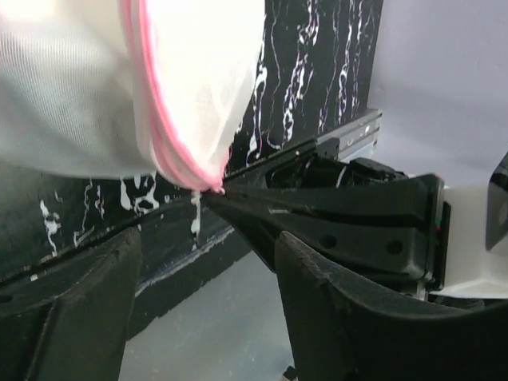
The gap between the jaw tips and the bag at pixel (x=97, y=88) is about 83 mm.
